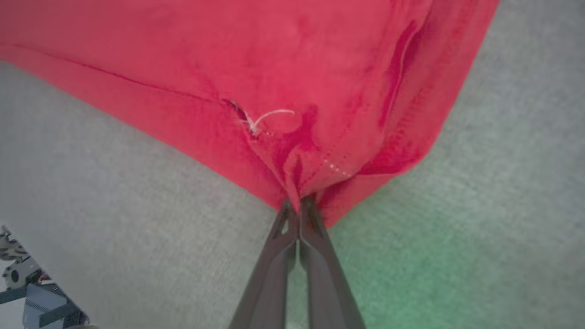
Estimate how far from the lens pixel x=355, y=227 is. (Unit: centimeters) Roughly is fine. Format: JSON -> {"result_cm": 10}
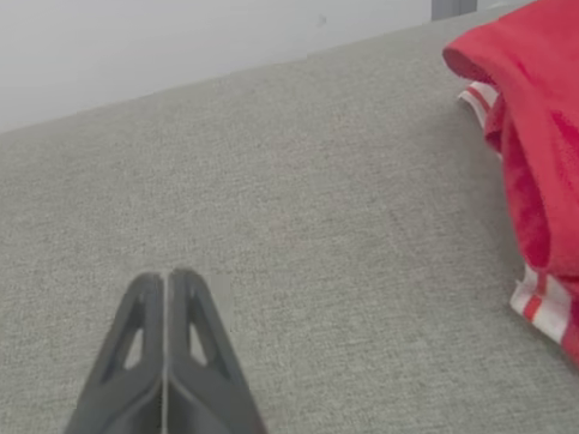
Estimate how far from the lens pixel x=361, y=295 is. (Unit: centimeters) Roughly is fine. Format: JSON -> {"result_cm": 23}
